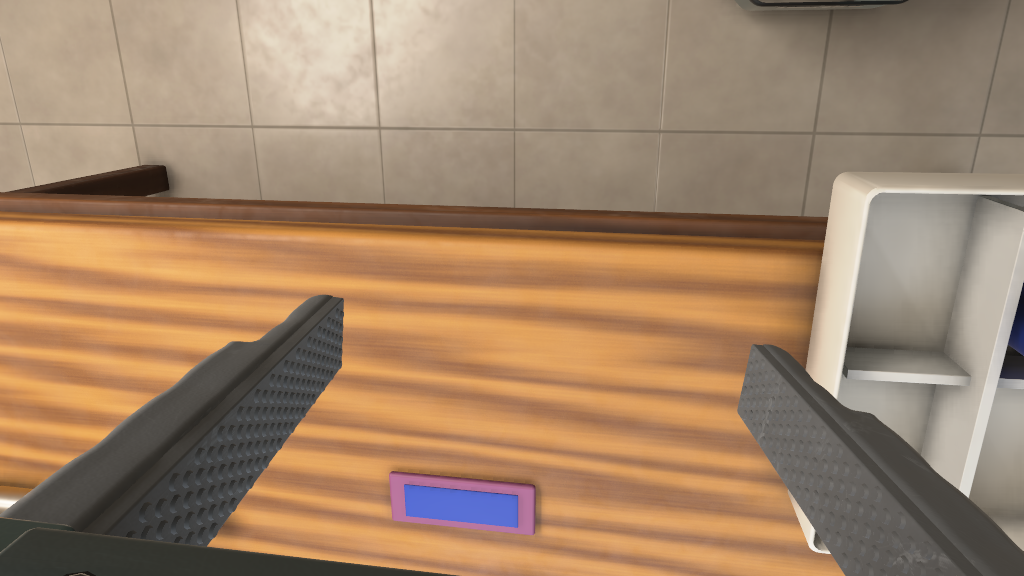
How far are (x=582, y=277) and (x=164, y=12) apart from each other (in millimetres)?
1255

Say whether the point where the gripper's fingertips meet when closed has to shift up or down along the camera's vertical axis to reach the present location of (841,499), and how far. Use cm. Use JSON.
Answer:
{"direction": "down", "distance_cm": 2.5}

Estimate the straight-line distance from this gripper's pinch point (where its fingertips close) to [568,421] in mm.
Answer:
543

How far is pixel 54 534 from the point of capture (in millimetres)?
74

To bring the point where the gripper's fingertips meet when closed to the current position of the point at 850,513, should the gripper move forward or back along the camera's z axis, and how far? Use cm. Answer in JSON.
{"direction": "back", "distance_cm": 7.0}

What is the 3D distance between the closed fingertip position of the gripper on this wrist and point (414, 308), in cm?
52.4

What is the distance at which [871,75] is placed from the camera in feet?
4.038

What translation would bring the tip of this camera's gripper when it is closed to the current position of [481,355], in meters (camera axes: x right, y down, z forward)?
(-0.044, 0.054, 0.516)

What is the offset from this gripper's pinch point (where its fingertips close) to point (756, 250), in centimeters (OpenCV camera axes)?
(23.4, -5.9, 43.6)

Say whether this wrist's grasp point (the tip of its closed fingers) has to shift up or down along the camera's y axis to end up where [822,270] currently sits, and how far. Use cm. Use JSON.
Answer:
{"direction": "up", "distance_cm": 3.8}

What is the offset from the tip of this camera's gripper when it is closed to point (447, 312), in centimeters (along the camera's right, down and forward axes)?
(-8.1, 0.5, 50.5)

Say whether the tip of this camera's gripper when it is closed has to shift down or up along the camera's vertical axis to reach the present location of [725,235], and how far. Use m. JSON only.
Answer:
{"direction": "up", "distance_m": 0.078}

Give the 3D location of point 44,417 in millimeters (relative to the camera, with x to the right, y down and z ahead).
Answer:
(-617, 171, 852)

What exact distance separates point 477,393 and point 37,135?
1.451 m

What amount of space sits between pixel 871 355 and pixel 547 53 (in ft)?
2.997

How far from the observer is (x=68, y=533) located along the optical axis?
0.074 metres

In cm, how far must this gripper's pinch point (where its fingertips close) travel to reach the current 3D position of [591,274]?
47.3

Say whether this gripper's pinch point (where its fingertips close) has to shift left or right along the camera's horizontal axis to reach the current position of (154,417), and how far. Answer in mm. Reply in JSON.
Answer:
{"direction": "left", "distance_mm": 77}

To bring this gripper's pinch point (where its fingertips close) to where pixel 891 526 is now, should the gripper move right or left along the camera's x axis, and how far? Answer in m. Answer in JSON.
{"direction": "right", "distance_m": 0.062}

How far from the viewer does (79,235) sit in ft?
2.479
